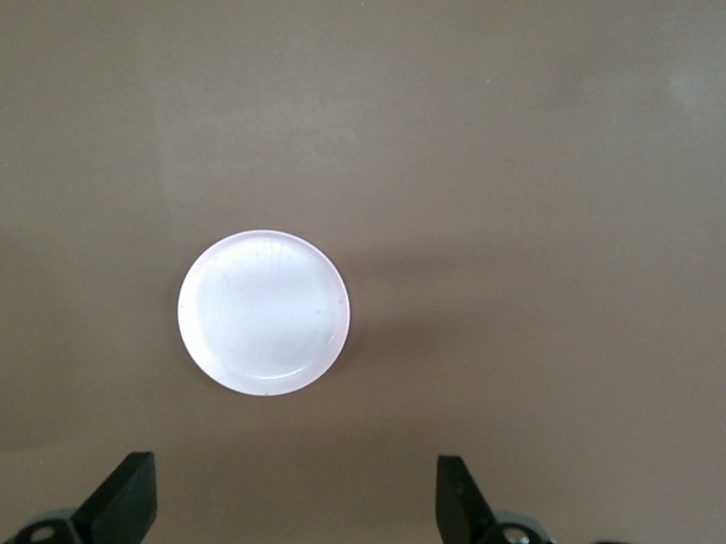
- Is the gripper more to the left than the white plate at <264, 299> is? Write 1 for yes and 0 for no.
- 0
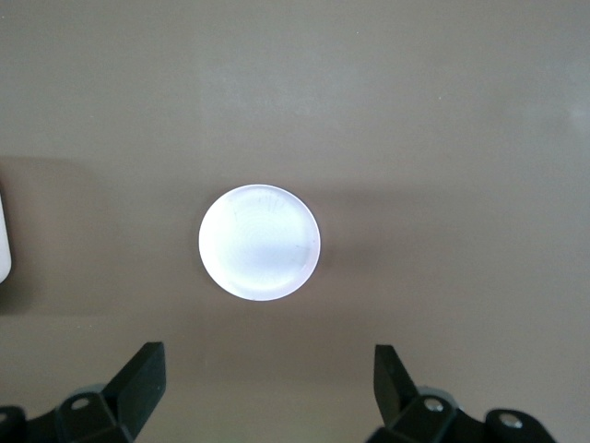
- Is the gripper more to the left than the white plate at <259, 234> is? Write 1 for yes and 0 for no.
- 0
